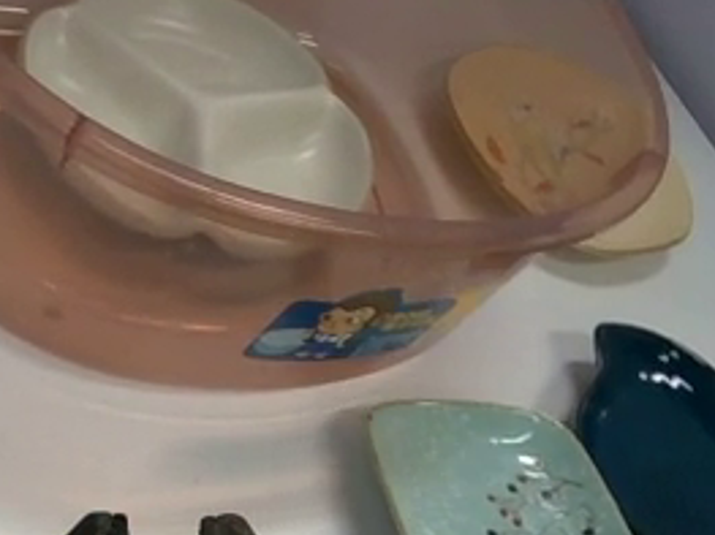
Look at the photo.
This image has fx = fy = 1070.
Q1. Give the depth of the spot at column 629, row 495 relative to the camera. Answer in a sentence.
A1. The scene depth at the spot at column 629, row 495 is 58.7 centimeters.

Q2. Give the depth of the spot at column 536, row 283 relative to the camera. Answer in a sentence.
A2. The scene depth at the spot at column 536, row 283 is 70.8 centimeters.

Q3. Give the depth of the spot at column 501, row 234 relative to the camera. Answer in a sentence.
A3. The scene depth at the spot at column 501, row 234 is 45.0 centimeters.

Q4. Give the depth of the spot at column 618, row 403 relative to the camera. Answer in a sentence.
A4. The scene depth at the spot at column 618, row 403 is 62.9 centimeters.

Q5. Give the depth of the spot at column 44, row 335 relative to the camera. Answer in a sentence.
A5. The scene depth at the spot at column 44, row 335 is 47.3 centimeters.

